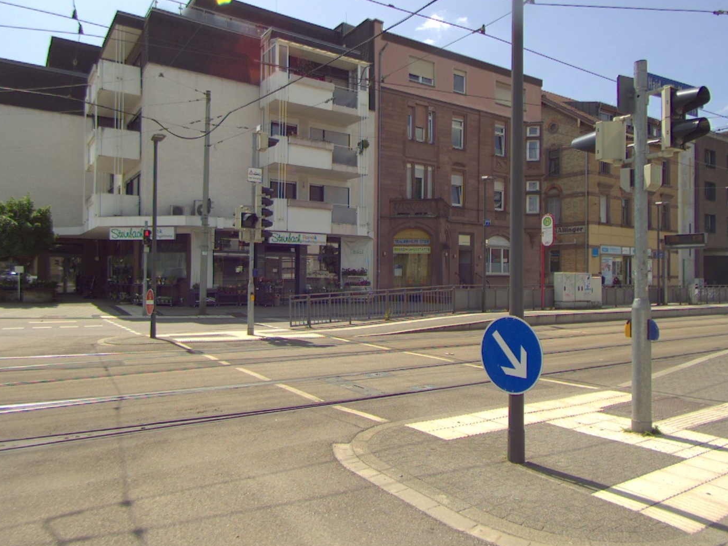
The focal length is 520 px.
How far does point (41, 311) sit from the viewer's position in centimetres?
1762

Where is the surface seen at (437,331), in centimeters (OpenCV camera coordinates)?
(189, 144, 1372)

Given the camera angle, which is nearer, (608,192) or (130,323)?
(130,323)

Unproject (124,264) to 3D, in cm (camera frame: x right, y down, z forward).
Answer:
(-1155, -37, 2400)

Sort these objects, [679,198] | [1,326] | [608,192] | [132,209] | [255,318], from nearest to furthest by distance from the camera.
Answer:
[1,326] < [255,318] < [132,209] < [608,192] < [679,198]

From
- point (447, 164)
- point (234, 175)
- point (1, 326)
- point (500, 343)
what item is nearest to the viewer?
point (500, 343)

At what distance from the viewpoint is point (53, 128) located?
1084 inches

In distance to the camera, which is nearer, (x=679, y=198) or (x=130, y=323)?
(x=130, y=323)

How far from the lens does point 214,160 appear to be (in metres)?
23.0

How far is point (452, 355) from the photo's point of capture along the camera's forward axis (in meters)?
9.91

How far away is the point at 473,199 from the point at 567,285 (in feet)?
41.7

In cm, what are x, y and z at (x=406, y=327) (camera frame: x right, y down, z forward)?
(114, 142, 1429)

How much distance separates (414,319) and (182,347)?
7230 mm

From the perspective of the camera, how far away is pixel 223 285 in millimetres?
22904

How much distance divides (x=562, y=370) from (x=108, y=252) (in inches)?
1049

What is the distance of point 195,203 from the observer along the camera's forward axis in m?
22.0

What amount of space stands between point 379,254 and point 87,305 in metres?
15.2

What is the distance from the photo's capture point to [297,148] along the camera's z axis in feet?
77.5

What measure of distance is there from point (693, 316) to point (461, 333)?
1152 cm

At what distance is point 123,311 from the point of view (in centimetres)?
1845

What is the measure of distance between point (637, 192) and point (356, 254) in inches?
901

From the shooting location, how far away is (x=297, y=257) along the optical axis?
25.6m

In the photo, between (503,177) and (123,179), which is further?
(503,177)
